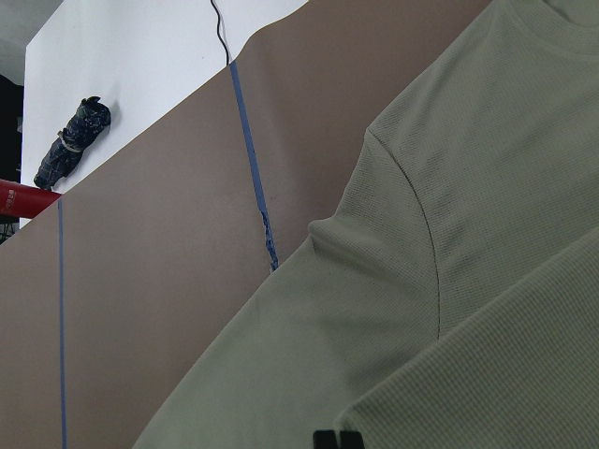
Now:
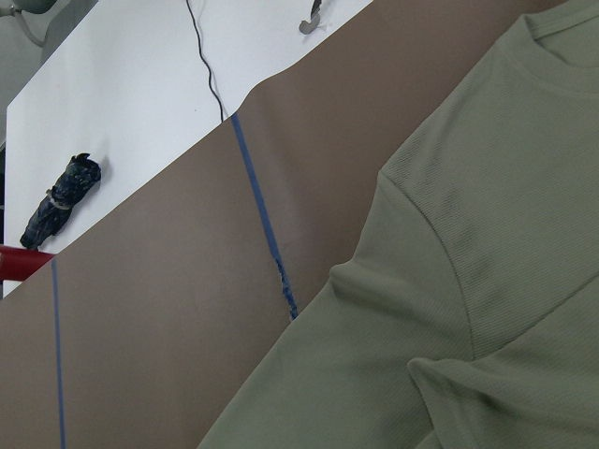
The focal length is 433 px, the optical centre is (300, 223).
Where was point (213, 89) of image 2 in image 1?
[221, 36]
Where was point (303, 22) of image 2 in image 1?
out of view
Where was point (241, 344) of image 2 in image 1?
[223, 292]
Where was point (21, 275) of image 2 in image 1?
[32, 213]
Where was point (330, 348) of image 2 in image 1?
[305, 301]
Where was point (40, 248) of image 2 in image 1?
[53, 188]
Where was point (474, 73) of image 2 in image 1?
[473, 28]
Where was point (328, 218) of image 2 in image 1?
[314, 174]
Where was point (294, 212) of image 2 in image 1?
[282, 166]
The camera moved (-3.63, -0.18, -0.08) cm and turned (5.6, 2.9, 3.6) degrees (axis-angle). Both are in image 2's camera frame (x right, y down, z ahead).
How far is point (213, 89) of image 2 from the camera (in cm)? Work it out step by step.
Match in image 1: (221, 36)
Lens distortion: small
With the camera's turn undone = (221, 36) rotated by (-5.6, -2.9, -3.6) degrees = (191, 88)
Disparity in x = 191 - 213 = -22 px
Pixels from centre = 191 - 300 = -109 px
Depth = (focal length · move right - pixels from centre · move ahead) / disparity = (433 · (-3.63) - (-109) · (-0.08)) / (-22) = (-1571.79 - 8.72) / (-22) = -1580.51 / (-22) = 71.8 cm
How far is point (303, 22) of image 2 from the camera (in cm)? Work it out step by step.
Match in image 1: out of view, so can't triangulate
Estimated depth ≈ 62.0 cm
